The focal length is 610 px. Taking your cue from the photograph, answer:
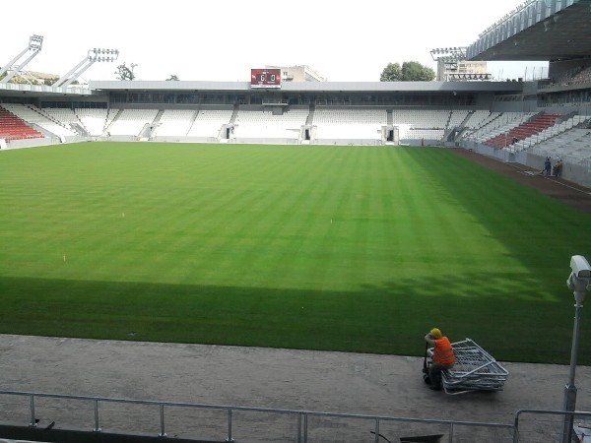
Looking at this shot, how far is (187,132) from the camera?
7712cm

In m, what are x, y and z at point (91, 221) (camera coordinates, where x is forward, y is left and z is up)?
(22.75, 7.67, 0.02)

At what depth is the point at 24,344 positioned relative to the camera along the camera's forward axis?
11578 millimetres

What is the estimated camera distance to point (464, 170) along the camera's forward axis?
4116 centimetres

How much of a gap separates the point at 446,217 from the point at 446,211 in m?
1.34

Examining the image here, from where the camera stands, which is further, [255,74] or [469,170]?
[255,74]

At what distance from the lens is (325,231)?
21.0 meters

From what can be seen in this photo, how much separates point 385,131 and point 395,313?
64.0m

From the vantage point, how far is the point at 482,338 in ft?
39.1

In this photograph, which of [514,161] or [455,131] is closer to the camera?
[514,161]

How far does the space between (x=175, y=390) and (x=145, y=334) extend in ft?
8.66

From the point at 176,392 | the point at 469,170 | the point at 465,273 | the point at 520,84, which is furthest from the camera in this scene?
the point at 520,84

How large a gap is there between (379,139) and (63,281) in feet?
202

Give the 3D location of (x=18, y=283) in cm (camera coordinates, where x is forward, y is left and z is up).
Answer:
(1524, 697, -155)

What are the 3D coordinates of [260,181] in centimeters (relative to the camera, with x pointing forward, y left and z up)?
(3378, 195, 222)

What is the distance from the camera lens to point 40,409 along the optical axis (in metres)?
8.98

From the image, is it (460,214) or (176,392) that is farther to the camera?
(460,214)

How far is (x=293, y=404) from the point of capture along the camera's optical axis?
9297 mm

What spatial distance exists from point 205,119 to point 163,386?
72.5 m

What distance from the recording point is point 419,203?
26.9m

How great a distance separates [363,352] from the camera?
11297 mm

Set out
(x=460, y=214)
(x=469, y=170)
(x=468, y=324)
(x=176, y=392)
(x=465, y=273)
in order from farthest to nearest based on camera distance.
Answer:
(x=469, y=170), (x=460, y=214), (x=465, y=273), (x=468, y=324), (x=176, y=392)

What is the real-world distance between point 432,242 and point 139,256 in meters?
9.20
